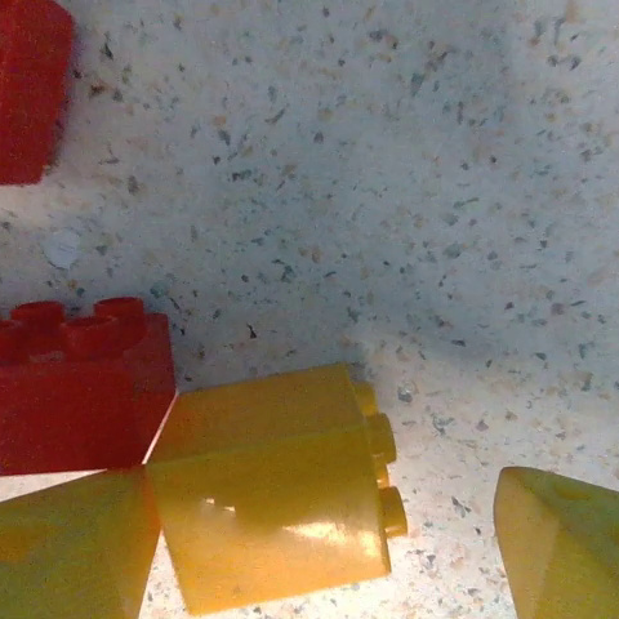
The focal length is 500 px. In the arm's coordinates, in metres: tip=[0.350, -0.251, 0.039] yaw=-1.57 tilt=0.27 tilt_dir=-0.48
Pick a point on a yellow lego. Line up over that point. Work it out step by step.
Yellow lego: pixel (275, 503)
Going straight down, the gripper lands at: (325, 493)
Gap right in the image ~ -0.009 m
Gap up in the image ~ 0.002 m
Image right, in the arm's axes = (cos(yaw), sin(yaw)) = (cos(-1.57), sin(-1.57)) = (0.001, -1.000)
Image up, in the arm's axes = (-sin(yaw), cos(yaw)) = (1.000, 0.001)
Move = gap right * image right + gap up * image up = -0.009 * (0.001, -1.000) + 0.002 * (1.000, 0.001) = (0.002, 0.009) m
Target = tip + move = (0.350, -0.251) + (0.002, 0.009) = (0.352, -0.242) m
Length of the move = sqrt(0.002**2 + 0.009**2) = 0.009 m
Lined up already (within 0.02 m)? 0.009 < 0.02, so yes
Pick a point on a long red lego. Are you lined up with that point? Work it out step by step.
Long red lego: pixel (29, 400)
Going straight down, the gripper lands at: (325, 493)
Gap right in the image ~ -0.048 m
Gap up in the image ~ 0.023 m
Image right, in the arm's axes = (cos(yaw), sin(yaw)) = (cos(-1.57), sin(-1.57)) = (0.001, -1.000)
Image up, in the arm's axes = (-sin(yaw), cos(yaw)) = (1.000, 0.001)
Move = gap right * image right + gap up * image up = -0.048 * (0.001, -1.000) + 0.023 * (1.000, 0.001) = (0.023, 0.048) m
Target = tip + move = (0.350, -0.251) + (0.023, 0.048) = (0.373, -0.203) m
Length of the move = sqrt(0.023**2 + 0.048**2) = 0.053 m
Lined up (within 0.02 m)? 0.053 >= 0.02, so no
